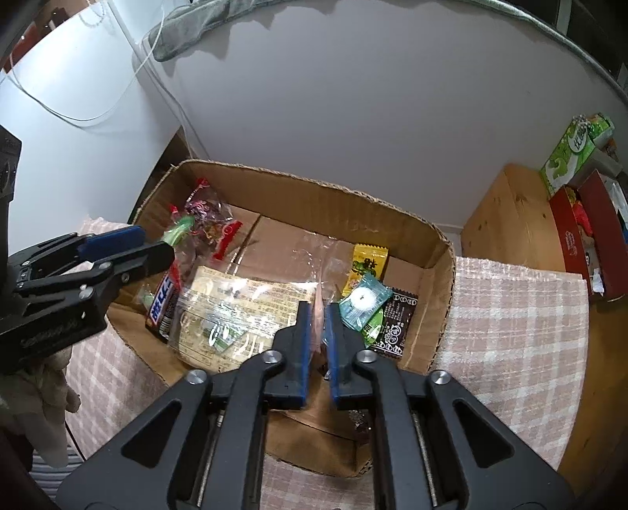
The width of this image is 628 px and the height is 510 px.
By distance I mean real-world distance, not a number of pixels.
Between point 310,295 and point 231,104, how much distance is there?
0.584 meters

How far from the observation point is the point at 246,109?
537 millimetres

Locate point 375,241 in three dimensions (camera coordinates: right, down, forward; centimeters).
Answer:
(4.8, -0.5, 18.8)

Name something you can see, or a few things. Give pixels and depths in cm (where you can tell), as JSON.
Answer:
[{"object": "open brown cardboard box", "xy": [433, 251], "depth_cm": 16.0}, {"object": "pink-and-white checked cloth", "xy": [514, 310], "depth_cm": 16.1}, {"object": "dark brown patterned packet", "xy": [396, 321], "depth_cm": 16.4}, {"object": "yellow sachet", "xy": [367, 266], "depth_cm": 18.4}, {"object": "teal round-window sweet", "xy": [363, 300]}, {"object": "clear-wrapped pale cracker pack", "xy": [235, 310]}]

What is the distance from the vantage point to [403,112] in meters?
0.474

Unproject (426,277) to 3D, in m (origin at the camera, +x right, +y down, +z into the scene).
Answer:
(0.089, 0.023, 0.178)

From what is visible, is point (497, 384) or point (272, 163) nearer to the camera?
point (497, 384)

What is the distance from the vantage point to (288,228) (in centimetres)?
22.3

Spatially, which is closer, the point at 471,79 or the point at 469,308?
the point at 469,308

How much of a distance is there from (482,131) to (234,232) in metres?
0.614

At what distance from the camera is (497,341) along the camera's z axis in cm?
15.5

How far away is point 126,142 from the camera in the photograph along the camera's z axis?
413 mm

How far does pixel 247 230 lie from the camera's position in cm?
22.8

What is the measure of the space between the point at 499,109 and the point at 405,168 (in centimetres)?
33.5

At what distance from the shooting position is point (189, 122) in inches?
23.01

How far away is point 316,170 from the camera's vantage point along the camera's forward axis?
28.75 inches

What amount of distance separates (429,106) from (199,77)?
555 millimetres

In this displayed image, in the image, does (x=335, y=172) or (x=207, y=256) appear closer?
(x=207, y=256)
